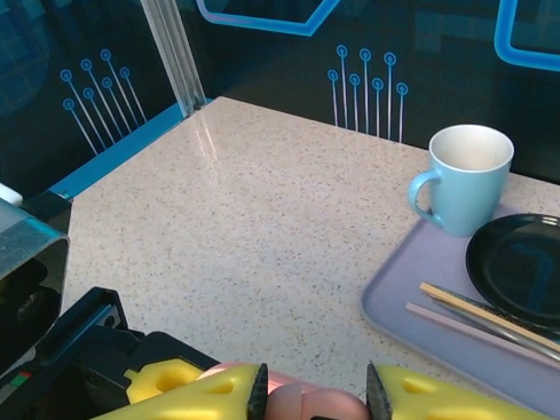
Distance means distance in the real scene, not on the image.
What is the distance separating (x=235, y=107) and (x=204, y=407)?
0.773m

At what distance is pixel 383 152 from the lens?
2.104 ft

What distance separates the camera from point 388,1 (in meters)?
0.540

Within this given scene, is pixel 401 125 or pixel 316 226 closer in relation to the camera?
pixel 316 226

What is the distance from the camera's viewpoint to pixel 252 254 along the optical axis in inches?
21.06

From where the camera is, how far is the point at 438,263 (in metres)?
0.470

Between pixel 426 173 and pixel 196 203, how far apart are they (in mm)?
321

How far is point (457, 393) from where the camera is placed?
72mm

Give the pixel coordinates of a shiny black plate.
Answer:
(550, 268)

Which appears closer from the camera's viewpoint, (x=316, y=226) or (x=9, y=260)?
(x=9, y=260)

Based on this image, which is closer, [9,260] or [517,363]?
[9,260]

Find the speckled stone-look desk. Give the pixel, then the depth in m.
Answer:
(263, 205), 0.598 m

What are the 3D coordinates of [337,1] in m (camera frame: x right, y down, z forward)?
(0.075, -0.271, 0.584)

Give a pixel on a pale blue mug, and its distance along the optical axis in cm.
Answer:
(470,176), 42.1 cm

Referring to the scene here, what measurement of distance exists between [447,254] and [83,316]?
15.70 inches

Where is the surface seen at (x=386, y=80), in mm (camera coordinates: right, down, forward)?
(146, -177, 608)

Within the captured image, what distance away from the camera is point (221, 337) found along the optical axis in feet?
1.500

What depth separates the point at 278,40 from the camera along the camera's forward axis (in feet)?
2.250

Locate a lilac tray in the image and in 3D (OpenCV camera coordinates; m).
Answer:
(401, 285), at (0.127, 0.079, 0.459)

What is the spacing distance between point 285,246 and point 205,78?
455 mm

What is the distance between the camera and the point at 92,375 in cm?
15.0
